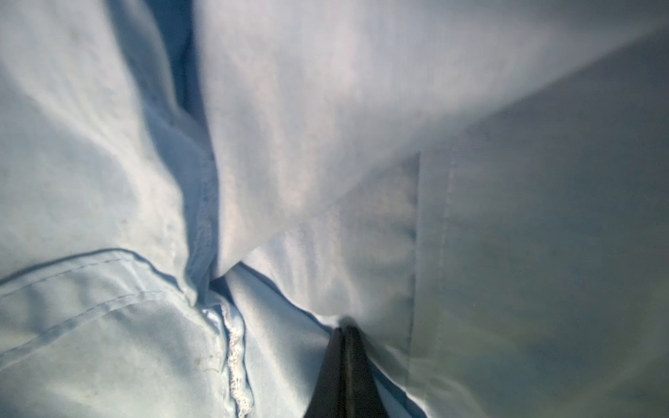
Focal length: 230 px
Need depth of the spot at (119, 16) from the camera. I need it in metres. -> 0.057 m
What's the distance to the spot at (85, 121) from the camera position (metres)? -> 0.071 m
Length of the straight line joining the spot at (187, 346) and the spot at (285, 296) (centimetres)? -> 6.6 cm
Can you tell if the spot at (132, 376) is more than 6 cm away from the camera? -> yes
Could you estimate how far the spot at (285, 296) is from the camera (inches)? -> 3.4 in
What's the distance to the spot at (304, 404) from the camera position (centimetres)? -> 9.2 cm
